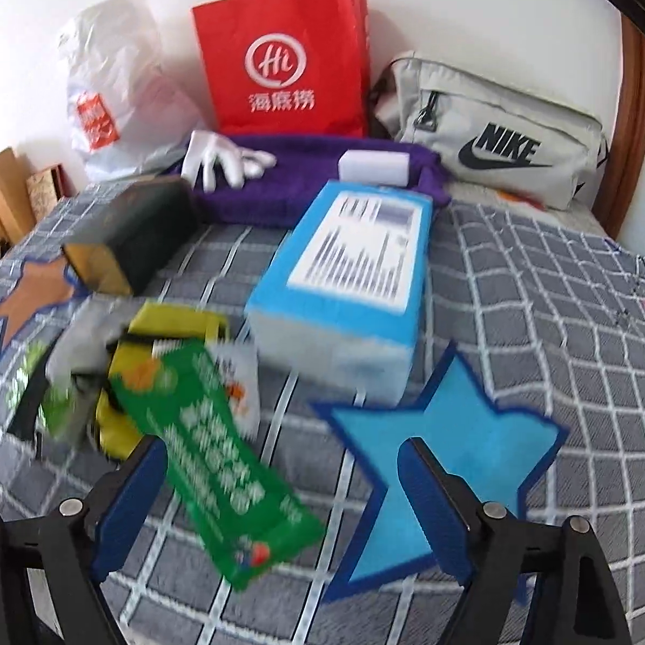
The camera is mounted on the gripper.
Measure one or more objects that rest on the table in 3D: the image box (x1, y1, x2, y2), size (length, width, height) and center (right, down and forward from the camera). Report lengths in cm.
blue and white box: [246, 181, 433, 405]; [14.8, 8.6, 5.8]; [2.5, -3.1, 22.1] cm

